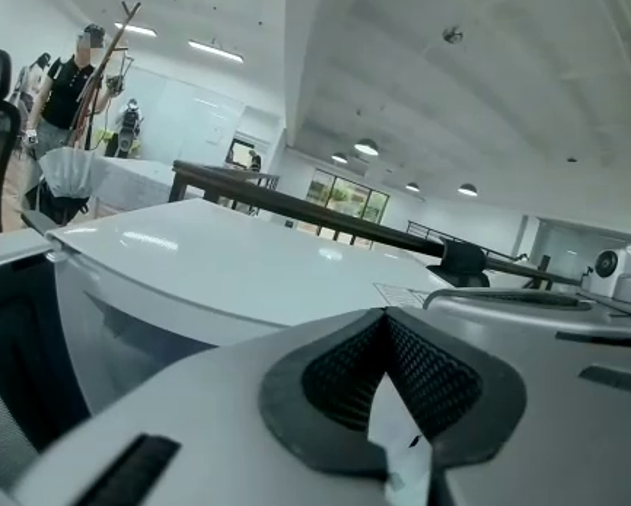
Give the depth of the spot at (x=210, y=150) relative to the camera. Answer in a sentence.
I'd say 421 centimeters.
Give the depth of the spot at (x=522, y=140) relative to the camera. Answer in a sentence.
I'd say 256 centimeters.
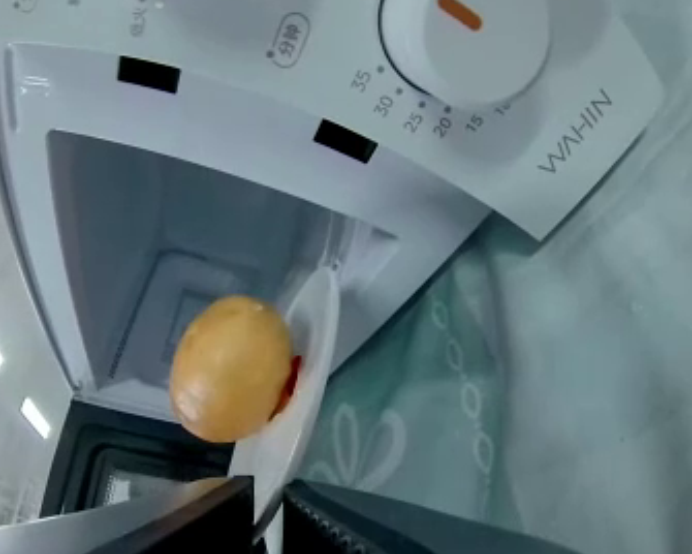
Give the depth of the spot at (x=120, y=87) relative to the camera. Answer in a sentence.
I'd say 9 centimeters.
Give the depth of the spot at (x=500, y=234) relative to the camera. Answer in a sentence.
I'd say 16 centimeters.
